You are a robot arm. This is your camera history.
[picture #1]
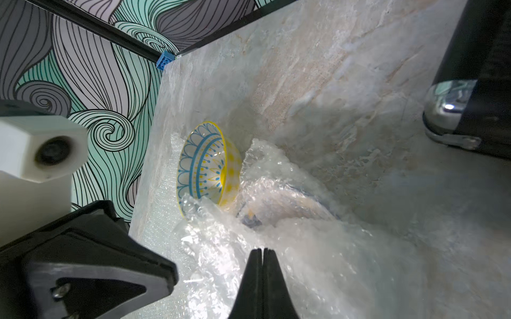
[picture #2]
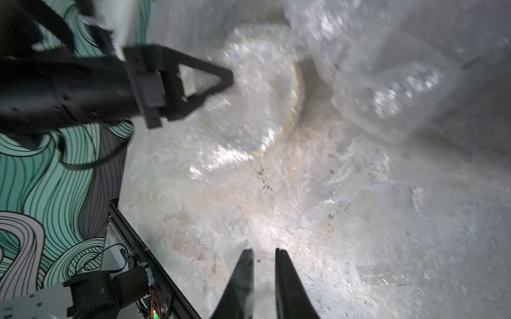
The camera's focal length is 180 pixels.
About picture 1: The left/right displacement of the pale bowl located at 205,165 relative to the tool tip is nine centimetres left.
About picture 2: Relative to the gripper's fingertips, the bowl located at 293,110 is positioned three centimetres right, five centimetres up and eleven centimetres forward.
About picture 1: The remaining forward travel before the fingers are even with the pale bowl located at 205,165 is eighteen centimetres.
